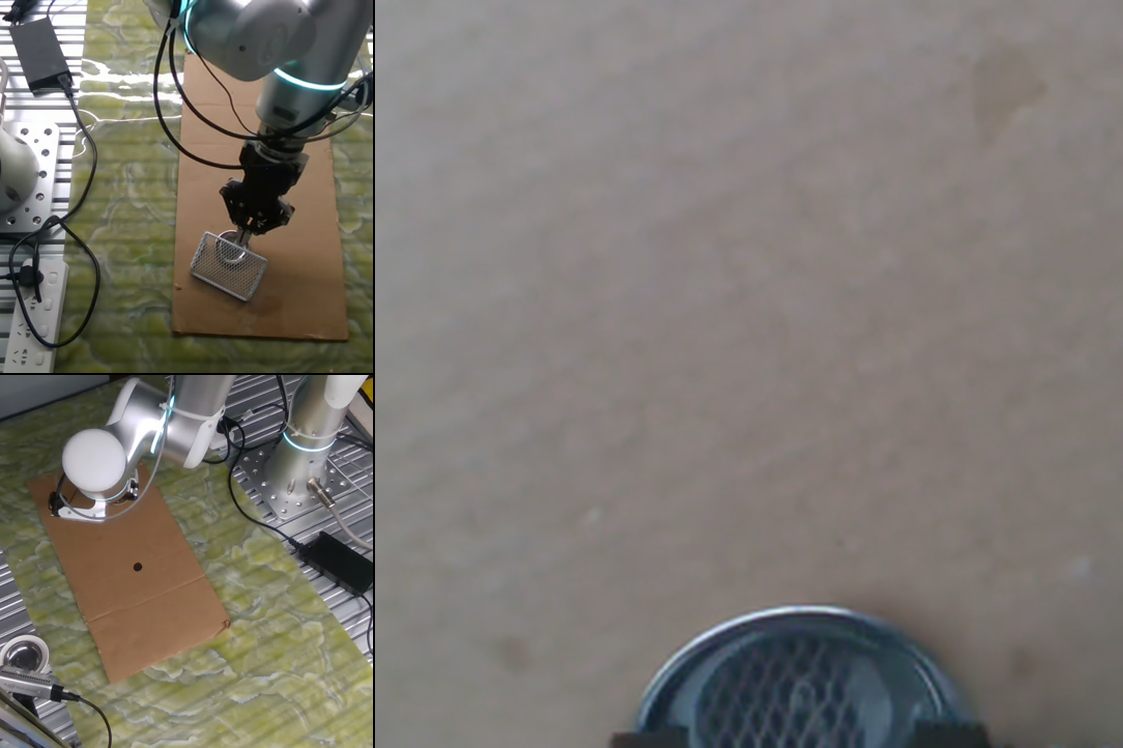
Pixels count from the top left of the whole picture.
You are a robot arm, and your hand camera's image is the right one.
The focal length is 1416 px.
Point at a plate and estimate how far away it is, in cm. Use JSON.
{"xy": [797, 693], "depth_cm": 24.3}
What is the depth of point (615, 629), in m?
0.256
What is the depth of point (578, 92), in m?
0.216
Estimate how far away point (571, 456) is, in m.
0.241
